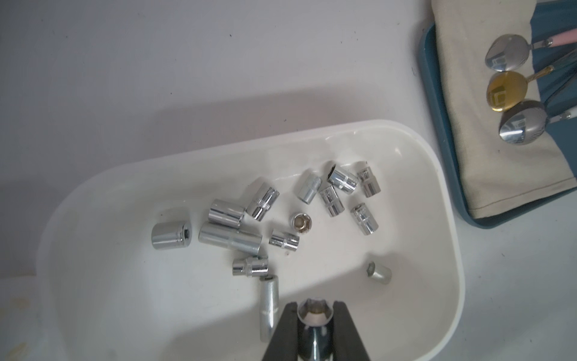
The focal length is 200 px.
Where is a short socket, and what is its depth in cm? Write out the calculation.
Location: (363, 217)
Endpoints: (355, 206), (373, 232)
Size in the image = sqrt((373 - 355)^2 + (232 - 206)^2) = 32 px
Real size ≈ 3.1 cm
Depth = focal length * real size / size in the image = 200 * 3.1 / 32 = 19.4 cm
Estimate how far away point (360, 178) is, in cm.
20.3
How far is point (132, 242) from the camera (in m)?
0.16
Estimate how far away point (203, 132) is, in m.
0.18
